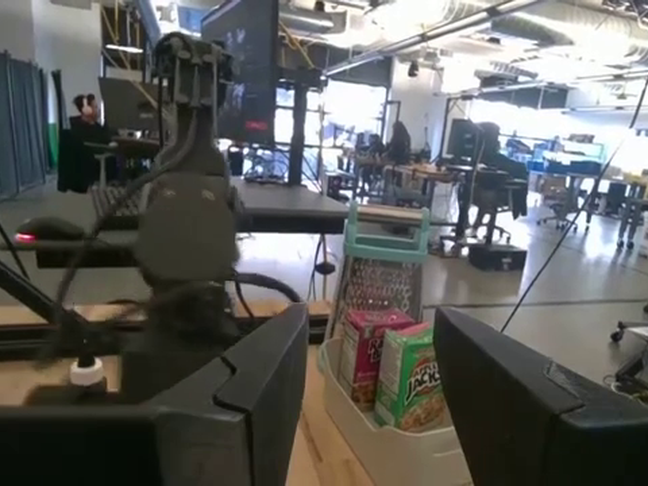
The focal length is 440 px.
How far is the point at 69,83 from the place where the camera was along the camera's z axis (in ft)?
17.30

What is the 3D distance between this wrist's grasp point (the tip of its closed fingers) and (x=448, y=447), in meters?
0.36

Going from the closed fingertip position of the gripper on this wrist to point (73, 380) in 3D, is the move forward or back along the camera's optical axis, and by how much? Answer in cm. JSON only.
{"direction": "forward", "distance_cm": 30.7}

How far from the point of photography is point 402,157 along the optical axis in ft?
16.91

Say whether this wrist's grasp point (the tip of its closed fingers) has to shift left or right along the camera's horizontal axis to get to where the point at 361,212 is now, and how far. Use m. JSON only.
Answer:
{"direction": "right", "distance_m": 0.037}

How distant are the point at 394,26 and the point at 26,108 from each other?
4.48 m

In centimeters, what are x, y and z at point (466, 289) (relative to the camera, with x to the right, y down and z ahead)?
(121.7, 39.8, 369.1)

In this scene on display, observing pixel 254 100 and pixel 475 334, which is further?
pixel 254 100

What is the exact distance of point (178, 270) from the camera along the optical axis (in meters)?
0.28

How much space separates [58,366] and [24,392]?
57 mm

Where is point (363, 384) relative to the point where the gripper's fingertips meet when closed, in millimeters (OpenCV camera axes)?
(34, 150, 414)

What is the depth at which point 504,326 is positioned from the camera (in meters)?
3.00

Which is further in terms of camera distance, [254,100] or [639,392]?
[639,392]

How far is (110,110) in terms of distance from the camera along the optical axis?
3.48m

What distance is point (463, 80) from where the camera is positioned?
5.32 m

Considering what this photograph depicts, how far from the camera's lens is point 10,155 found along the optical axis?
16.713ft

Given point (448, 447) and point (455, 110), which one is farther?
point (455, 110)

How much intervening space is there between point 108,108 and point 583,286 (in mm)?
4380

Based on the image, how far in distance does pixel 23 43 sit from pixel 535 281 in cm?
616.6

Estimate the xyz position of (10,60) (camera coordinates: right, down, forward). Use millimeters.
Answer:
(-3557, -2076, 5072)

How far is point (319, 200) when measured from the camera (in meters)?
1.25

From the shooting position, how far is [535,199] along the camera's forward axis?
5233mm

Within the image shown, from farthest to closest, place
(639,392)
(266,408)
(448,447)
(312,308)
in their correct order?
(639,392), (312,308), (448,447), (266,408)

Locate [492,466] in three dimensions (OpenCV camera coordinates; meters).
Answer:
(0.030, 0.039, 0.075)

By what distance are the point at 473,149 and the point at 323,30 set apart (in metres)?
2.21

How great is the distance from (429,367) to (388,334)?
2.33 inches

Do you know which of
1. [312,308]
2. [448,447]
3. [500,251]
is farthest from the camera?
[500,251]
